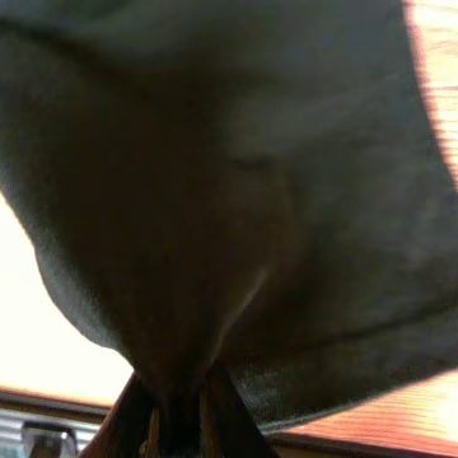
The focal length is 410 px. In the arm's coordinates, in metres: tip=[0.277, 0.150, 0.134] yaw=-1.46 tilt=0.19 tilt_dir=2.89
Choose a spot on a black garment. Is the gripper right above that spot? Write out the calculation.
Black garment: pixel (205, 141)
Spot straight below the gripper: (197, 158)
Error right in the picture ≈ 0.004 m
Error up in the picture ≈ 0.007 m
Picture right, in the arm's axes = (cos(yaw), sin(yaw)) = (cos(-1.46), sin(-1.46)) = (0.111, -0.994)
Picture up, in the arm's axes = (-sin(yaw), cos(yaw)) = (0.994, 0.111)
Move = error right × picture right + error up × picture up = 0.004 × (0.111, -0.994) + 0.007 × (0.994, 0.111) = (0.007, -0.003) m
Goal = tip + move = (0.277, 0.150) + (0.007, -0.003) = (0.284, 0.147) m
Length of the move = √(0.007² + (-0.003)²) = 0.008 m
Lined up (within 0.02 m)? 0.008 < 0.02, so yes
